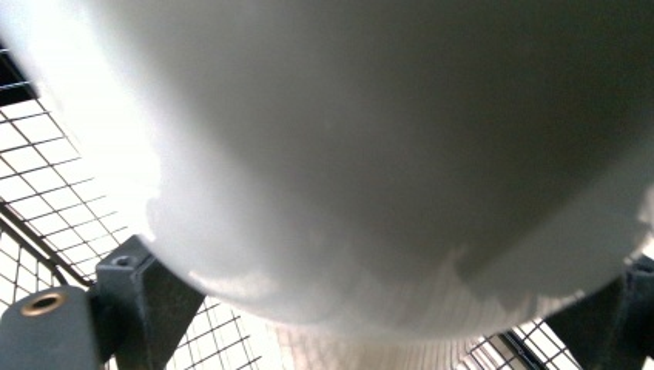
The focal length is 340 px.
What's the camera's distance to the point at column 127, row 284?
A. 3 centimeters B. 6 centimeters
B. 6 centimeters
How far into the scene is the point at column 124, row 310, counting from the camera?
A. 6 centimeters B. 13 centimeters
A. 6 centimeters
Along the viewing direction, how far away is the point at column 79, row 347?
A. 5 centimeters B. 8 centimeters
A. 5 centimeters
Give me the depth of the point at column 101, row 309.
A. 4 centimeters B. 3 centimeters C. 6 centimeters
C. 6 centimeters
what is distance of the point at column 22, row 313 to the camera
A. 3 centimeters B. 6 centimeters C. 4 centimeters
B. 6 centimeters
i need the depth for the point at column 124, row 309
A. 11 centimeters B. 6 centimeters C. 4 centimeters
B. 6 centimeters
